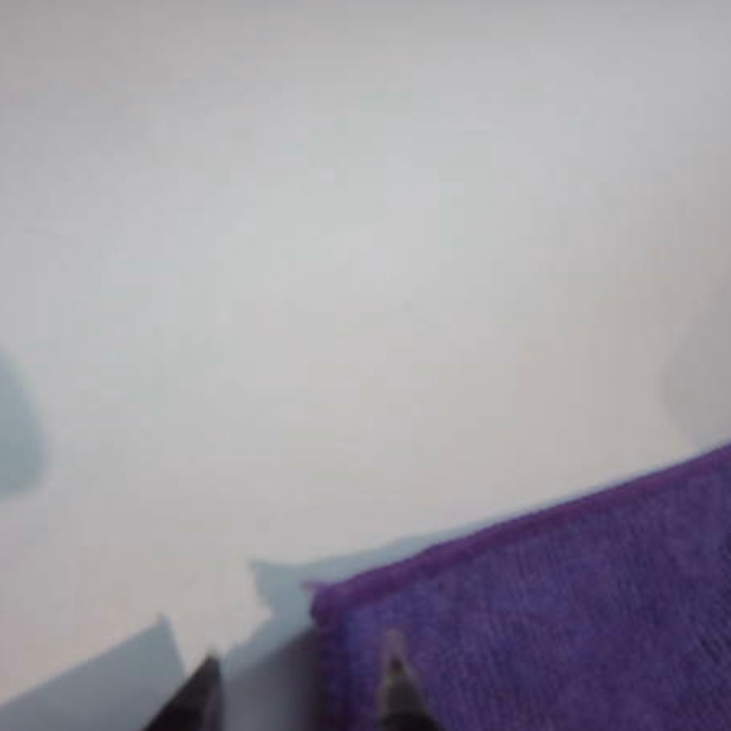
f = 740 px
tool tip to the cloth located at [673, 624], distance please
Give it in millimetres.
99

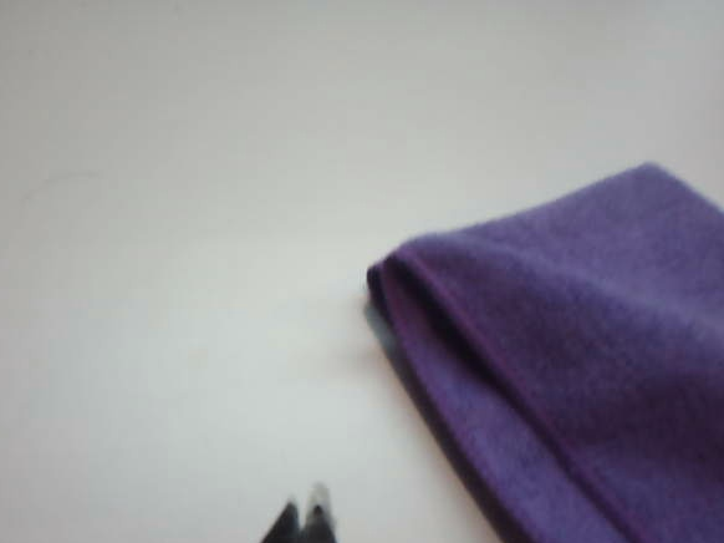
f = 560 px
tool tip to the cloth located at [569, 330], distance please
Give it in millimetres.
103

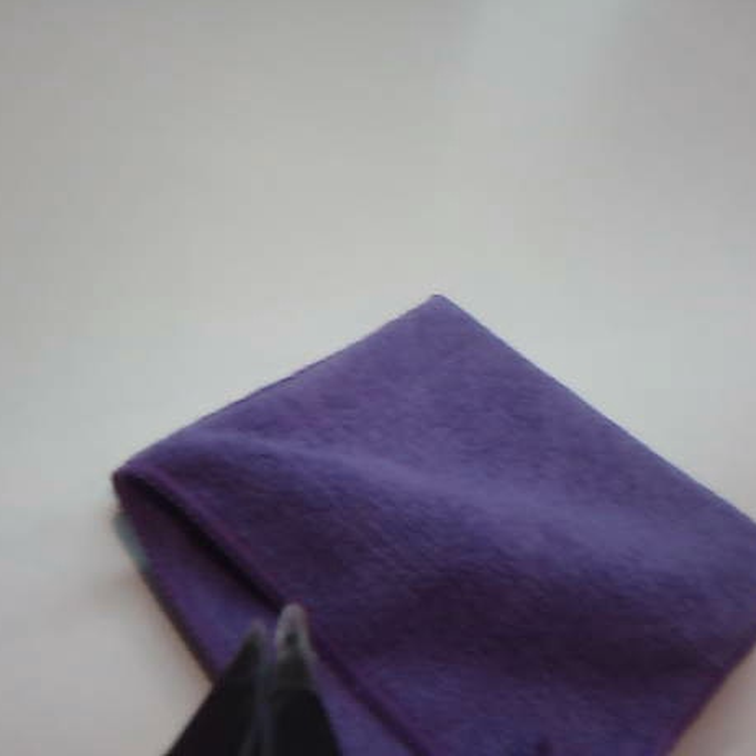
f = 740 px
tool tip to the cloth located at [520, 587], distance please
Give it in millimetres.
116

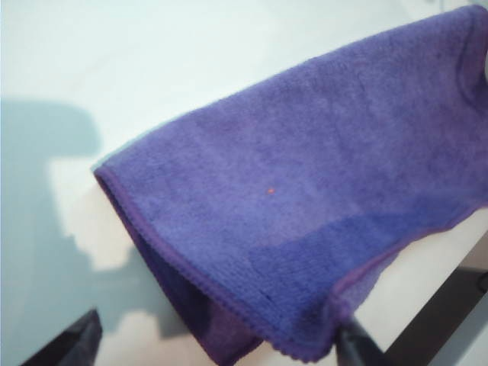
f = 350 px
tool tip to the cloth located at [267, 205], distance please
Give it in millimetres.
117

